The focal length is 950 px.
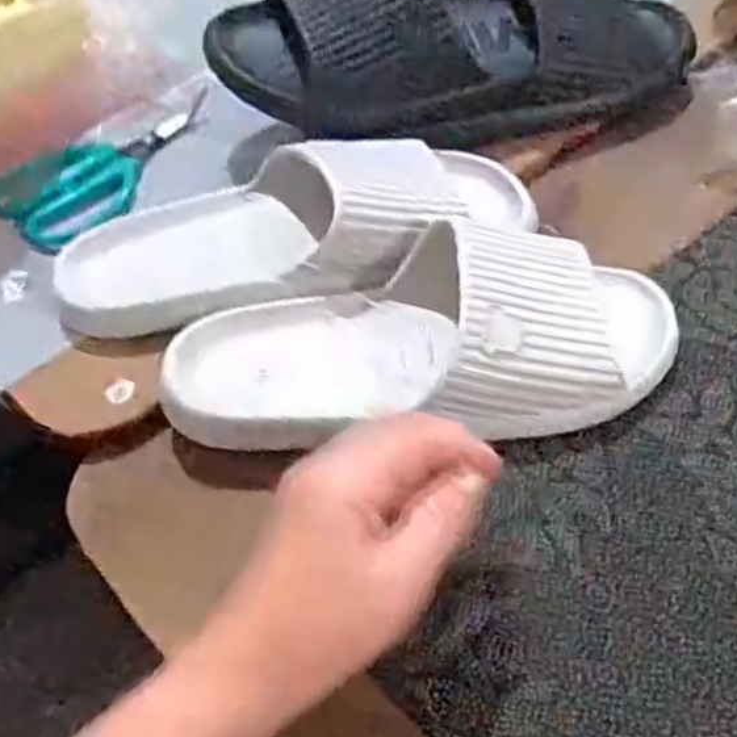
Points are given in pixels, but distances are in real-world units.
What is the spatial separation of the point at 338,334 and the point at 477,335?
86mm

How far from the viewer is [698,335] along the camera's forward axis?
49.6cm

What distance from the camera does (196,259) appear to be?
0.540 meters

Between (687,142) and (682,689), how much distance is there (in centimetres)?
34.5

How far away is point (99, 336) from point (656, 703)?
1.118 ft

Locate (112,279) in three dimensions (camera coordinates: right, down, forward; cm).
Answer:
(-13.6, -4.7, 52.9)

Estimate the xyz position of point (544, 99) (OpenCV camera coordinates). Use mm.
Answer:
(107, -163, 582)

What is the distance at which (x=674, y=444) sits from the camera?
0.457 meters

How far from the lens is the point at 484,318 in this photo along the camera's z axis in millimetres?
442

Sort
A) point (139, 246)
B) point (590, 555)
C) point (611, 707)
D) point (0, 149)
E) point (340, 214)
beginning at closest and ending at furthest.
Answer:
point (611, 707) → point (590, 555) → point (340, 214) → point (139, 246) → point (0, 149)

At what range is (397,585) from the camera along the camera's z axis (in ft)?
1.084

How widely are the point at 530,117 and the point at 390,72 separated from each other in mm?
90

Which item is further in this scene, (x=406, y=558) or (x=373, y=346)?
(x=373, y=346)

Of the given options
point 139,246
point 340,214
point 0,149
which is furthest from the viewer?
point 0,149

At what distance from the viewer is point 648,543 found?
0.423 meters

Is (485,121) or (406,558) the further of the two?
(485,121)

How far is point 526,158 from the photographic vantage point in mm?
582

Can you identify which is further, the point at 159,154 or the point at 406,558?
the point at 159,154

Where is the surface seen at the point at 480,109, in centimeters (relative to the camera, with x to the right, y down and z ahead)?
(6.7, -15.4, 57.5)

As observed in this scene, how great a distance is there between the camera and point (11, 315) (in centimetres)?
55.8

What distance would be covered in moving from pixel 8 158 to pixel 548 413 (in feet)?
1.202

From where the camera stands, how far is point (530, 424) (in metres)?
0.448

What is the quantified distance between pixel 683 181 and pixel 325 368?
0.853ft
